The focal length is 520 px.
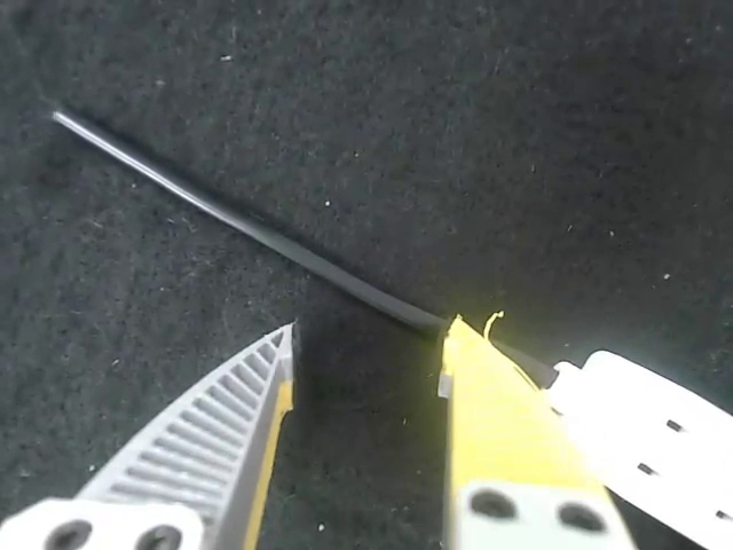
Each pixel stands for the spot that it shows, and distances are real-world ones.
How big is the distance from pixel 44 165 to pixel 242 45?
2.26 inches

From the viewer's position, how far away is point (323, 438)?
13.6cm

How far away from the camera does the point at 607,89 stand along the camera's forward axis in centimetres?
13.0

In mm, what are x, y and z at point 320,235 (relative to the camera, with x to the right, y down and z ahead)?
(-8, -8, 130)

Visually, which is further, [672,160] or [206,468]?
[672,160]

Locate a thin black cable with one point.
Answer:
(231, 220)

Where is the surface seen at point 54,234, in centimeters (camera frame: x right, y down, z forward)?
(-7.4, -0.8, 13.1)

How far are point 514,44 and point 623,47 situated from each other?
2.8 cm

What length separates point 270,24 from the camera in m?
0.130

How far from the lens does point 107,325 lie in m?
0.132

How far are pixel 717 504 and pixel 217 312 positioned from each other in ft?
0.422

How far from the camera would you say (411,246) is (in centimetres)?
13.0

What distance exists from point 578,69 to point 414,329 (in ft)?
0.254

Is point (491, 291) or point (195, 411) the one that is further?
point (491, 291)

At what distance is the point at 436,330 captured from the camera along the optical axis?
0.130 metres

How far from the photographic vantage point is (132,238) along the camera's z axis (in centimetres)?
13.1

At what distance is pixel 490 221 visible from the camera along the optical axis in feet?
0.427
